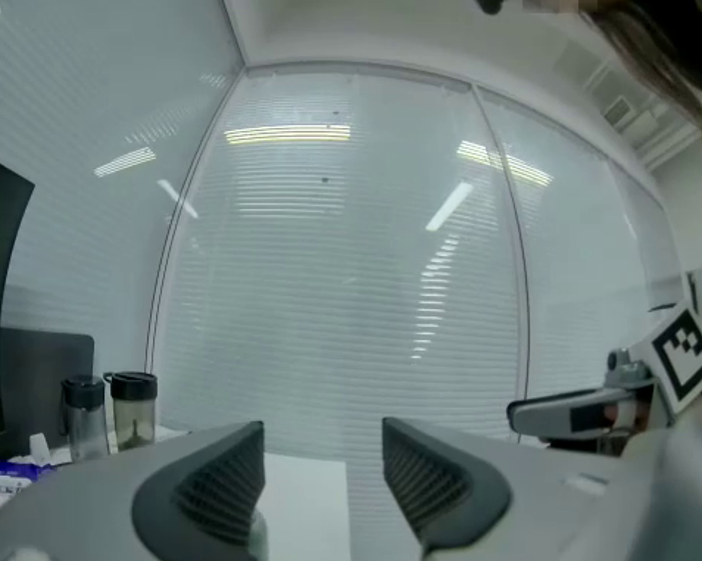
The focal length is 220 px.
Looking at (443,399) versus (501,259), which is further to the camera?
(501,259)

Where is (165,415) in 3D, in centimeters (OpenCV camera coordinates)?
(-57.5, 40.9, 46.7)

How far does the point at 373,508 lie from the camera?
0.43m

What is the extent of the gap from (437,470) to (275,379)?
567mm

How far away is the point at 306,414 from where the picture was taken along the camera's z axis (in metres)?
0.51

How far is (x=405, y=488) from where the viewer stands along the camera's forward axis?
6.3 centimetres

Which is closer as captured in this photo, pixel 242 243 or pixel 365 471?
pixel 365 471

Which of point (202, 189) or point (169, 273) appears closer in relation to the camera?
point (169, 273)

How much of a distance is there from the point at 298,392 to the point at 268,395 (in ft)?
0.27

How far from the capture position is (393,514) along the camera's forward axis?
428 mm

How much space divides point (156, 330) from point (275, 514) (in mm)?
622

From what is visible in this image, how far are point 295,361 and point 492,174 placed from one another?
0.94 metres

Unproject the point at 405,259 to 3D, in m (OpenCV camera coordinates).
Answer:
(0.155, -0.060, 0.637)

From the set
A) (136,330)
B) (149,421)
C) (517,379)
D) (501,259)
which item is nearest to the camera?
(149,421)

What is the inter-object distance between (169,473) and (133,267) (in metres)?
0.71

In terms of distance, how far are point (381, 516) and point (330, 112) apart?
54.56 inches

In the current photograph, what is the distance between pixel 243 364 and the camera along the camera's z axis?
21.08 inches

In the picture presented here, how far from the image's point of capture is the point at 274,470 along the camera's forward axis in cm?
35.6

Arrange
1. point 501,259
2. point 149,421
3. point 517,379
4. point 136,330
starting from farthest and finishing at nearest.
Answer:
point 501,259
point 517,379
point 136,330
point 149,421

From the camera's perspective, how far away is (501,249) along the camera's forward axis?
0.67 meters

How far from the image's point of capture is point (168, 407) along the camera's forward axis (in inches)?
18.80

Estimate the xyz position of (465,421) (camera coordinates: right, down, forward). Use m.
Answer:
(0.340, 0.389, 0.527)

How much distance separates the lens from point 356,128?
0.77 m
